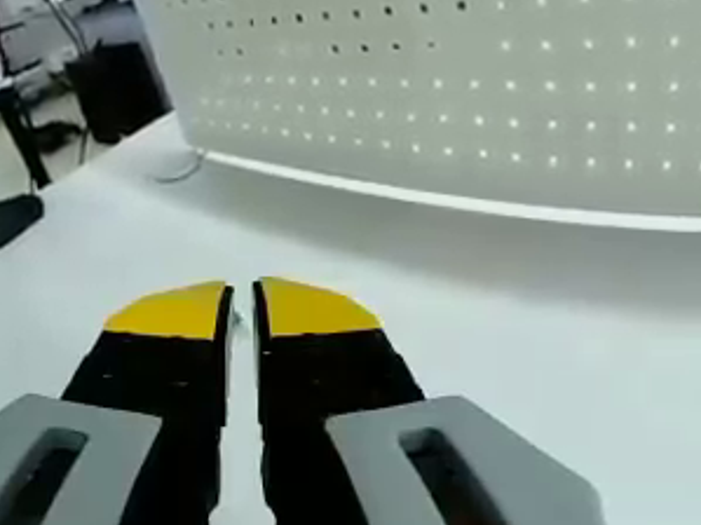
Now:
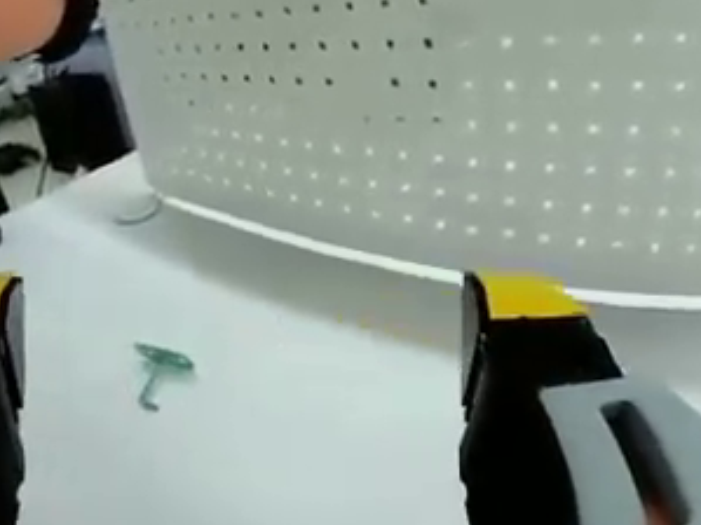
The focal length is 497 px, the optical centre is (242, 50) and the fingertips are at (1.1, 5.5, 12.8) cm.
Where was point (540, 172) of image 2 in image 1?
[581, 91]
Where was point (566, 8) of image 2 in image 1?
out of view
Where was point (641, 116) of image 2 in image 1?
[678, 25]
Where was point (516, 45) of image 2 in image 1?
out of view
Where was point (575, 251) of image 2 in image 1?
[623, 175]
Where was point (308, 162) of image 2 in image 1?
[343, 100]
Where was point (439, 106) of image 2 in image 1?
[471, 29]
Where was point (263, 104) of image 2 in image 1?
[293, 45]
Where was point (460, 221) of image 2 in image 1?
[503, 149]
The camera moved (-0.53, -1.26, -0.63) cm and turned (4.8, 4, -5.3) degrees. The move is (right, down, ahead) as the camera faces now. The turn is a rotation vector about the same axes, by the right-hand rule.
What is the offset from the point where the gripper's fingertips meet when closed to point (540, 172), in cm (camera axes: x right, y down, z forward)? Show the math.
In image 1: (581, 91)
Lens distortion: too large to triangulate
Estimated depth ≈ 25.2 cm
Right of the camera ≈ 17.8 cm
Down from the camera ≈ 7.3 cm
From the fingertips = (right, down, depth) - fingertips = (17.8, 7.3, 25.2) - (1.1, 5.5, 12.8) = (16.7, 1.8, 12.4) cm
Between the fingers? no
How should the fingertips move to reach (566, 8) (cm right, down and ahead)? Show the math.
In image 1: out of view, so can't triangulate
Estimated depth ≈ 22.2 cm
Right of the camera ≈ 17.2 cm
Down from the camera ≈ -2.2 cm
From the fingertips = (right, down, depth) - fingertips = (17.2, -2.2, 22.2) - (1.1, 5.5, 12.8) = (16.1, -7.7, 9.4) cm
Between the fingers? no
